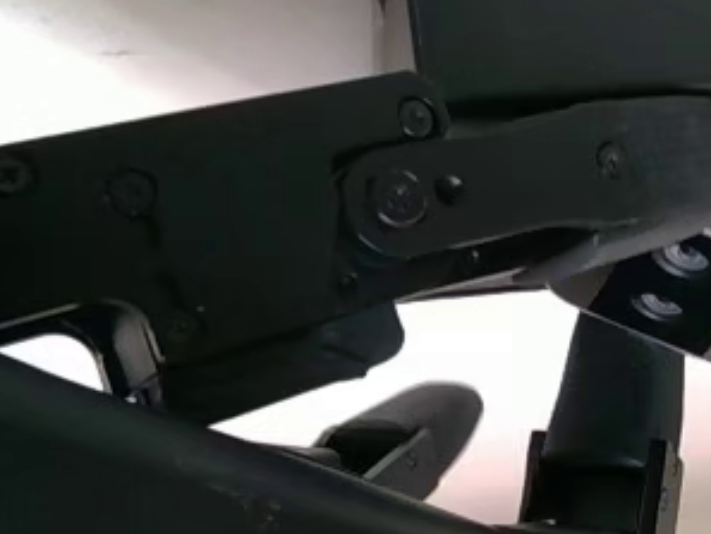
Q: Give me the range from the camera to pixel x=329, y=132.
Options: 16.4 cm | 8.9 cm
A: 8.9 cm
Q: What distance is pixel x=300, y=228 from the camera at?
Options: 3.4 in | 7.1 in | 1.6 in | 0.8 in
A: 3.4 in
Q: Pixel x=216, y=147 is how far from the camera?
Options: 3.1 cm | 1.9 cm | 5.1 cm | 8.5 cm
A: 8.5 cm
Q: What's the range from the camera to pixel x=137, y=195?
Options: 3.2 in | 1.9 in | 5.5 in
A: 3.2 in
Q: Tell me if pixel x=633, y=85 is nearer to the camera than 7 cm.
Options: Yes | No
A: No
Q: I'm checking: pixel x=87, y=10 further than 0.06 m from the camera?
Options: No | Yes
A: Yes
